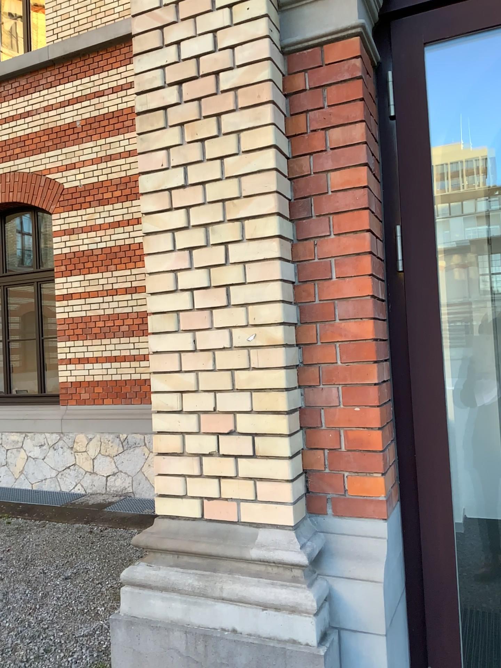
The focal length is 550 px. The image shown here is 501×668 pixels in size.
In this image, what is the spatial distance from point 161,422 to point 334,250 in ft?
2.69

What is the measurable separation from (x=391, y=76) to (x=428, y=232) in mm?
570

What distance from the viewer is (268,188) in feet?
5.77

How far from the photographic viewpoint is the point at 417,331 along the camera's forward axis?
1.92 m

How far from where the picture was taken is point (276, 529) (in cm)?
172

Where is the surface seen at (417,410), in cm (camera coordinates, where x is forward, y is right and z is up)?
(192, 58, -29)

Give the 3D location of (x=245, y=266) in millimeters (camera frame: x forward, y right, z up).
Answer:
(1780, -13, 195)

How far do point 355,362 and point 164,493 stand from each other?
782 mm

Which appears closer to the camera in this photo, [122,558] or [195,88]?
[195,88]

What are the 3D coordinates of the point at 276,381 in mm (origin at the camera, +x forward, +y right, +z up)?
(1760, 86, -172)

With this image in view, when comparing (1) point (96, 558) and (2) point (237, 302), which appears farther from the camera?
(1) point (96, 558)

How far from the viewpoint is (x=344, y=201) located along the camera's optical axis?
1.79 m

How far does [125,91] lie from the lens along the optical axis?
1.97 metres

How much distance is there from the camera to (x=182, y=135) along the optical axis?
6.17 feet

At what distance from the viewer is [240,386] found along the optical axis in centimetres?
179

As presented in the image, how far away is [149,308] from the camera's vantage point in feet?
6.33

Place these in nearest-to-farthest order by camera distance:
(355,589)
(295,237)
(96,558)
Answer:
(355,589), (295,237), (96,558)

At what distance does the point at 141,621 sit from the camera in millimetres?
1795

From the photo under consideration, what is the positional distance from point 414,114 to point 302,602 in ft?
5.32

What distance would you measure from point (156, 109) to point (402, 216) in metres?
0.93

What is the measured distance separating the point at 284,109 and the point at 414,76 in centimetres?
50

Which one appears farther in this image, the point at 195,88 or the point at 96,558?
the point at 96,558

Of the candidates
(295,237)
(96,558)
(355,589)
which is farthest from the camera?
(96,558)
